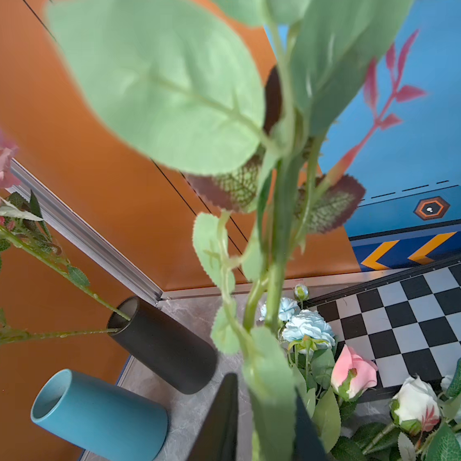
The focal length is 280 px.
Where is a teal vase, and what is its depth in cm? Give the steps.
Position in the image: (104, 418)
Edge pixels: (40, 391), (163, 444)
Span in the image = sqrt((163 - 40)^2 + (444 - 391)^2) = 134 px
Physical span ≈ 22.0 cm
Depth = focal length * physical span / span in the image = 280 * 22.0 / 134 = 46.0 cm
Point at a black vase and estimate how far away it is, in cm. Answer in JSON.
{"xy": [162, 343], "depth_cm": 46.9}
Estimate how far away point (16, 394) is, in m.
0.558
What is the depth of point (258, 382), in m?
0.073
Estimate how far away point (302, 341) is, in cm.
42.0
